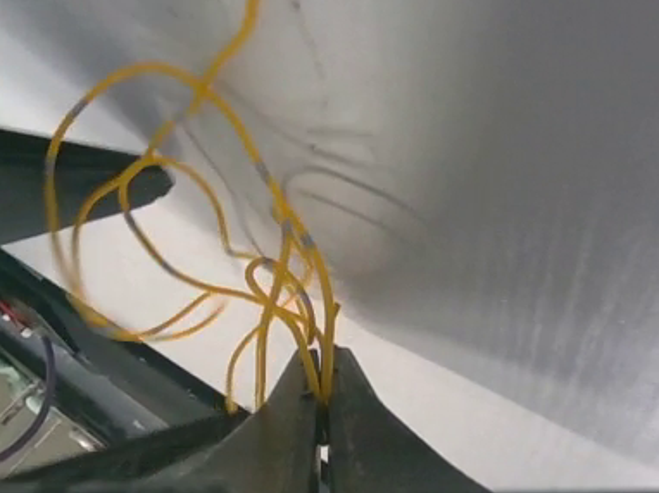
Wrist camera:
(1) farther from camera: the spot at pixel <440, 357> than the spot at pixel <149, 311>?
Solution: no
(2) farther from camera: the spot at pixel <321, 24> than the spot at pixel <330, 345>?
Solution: no
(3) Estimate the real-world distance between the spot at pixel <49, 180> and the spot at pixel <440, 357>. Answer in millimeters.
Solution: 88
